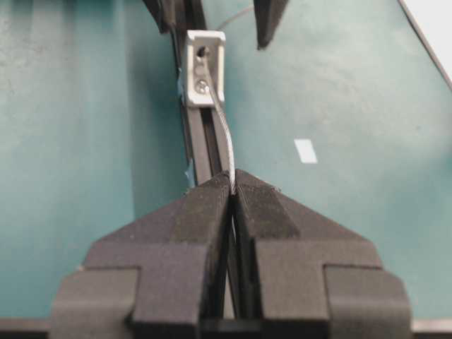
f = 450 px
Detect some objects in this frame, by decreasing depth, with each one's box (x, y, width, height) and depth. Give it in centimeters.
1. white paper piece: [294, 139, 24, 25], 27.8 cm
2. silver metal bracket: [182, 30, 43, 77], 23.0 cm
3. black metal rail: [171, 0, 68, 316], 22.2 cm

